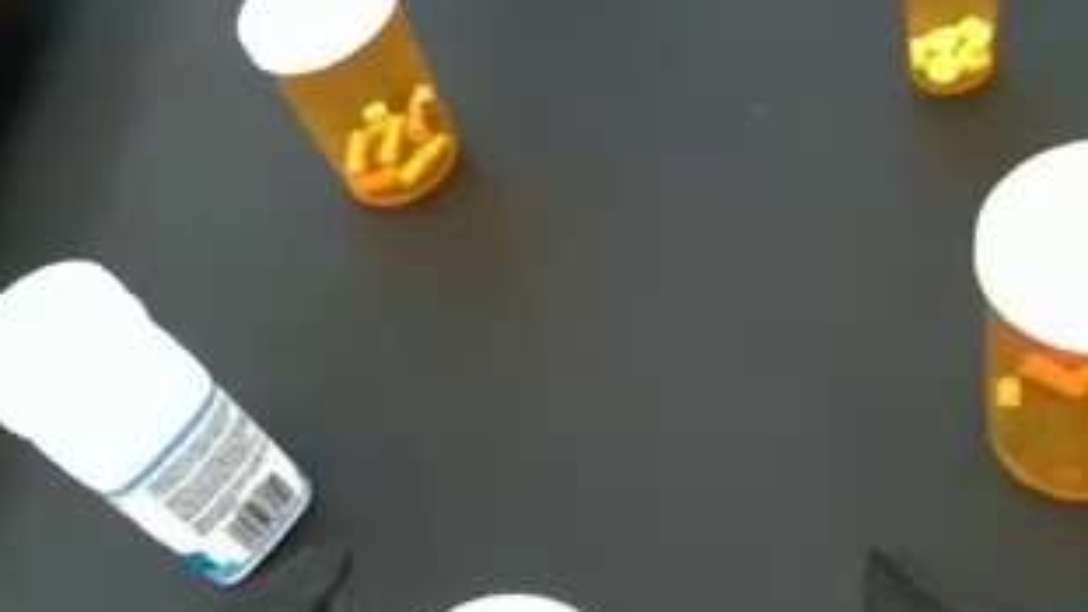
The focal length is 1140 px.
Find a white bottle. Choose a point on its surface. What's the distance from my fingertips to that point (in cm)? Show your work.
Where the fingertips would meet: at (608, 601), depth ≈ 11.0 cm
White bottle: at (85, 375), depth ≈ 24.1 cm
Forward = object depth - fingertip depth = 24.1 - 11.0 = 13.1 cm
Right of the fingertips ≈ -9.9 cm
Down from the fingertips ≈ -2.5 cm
Total distance = √(forward² + right² + down²) = √(13.1² + (-9.9)² + (-2.5)²) = 16.6 cm
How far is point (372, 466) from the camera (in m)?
0.305
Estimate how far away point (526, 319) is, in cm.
31.5
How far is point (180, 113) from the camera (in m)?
0.414
